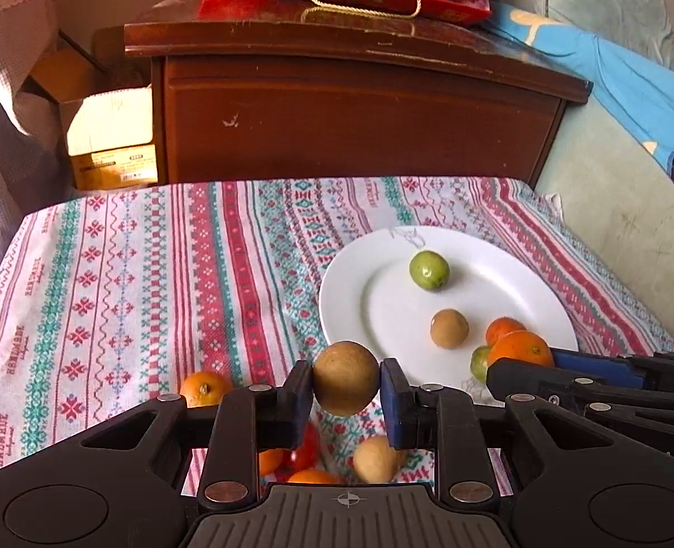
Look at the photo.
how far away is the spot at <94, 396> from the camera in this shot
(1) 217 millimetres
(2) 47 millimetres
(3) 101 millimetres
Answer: 1
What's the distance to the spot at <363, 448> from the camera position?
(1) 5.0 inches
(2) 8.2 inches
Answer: 2
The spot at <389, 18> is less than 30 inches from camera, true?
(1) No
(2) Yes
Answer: 2
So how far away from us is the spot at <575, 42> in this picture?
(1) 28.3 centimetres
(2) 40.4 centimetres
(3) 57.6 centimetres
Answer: 2
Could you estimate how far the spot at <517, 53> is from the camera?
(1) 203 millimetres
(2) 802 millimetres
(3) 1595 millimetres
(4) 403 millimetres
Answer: 4
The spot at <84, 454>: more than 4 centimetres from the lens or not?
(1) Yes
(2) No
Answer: 1
